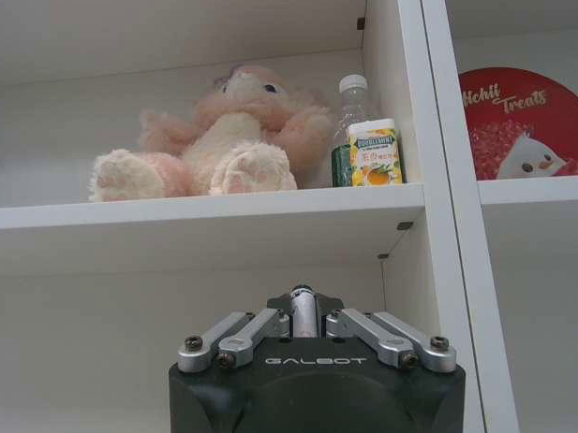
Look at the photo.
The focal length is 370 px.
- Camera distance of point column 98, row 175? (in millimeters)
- 321 millimeters
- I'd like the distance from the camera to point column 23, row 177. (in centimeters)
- 58.9 centimeters
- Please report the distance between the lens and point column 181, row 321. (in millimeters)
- 493 millimeters
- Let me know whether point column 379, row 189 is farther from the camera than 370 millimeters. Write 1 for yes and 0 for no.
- 0
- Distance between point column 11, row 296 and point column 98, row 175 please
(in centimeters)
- 35.8 centimeters
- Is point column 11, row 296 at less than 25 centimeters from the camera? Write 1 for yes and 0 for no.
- 0
